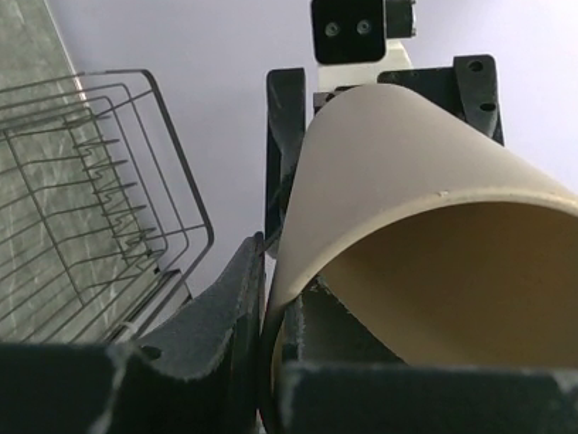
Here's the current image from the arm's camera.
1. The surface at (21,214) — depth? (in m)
0.601m.
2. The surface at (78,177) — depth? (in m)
0.710m.
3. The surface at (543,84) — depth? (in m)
0.723m.
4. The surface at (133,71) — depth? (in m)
0.740m.
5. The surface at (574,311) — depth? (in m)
0.139m.
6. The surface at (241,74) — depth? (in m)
0.775m.
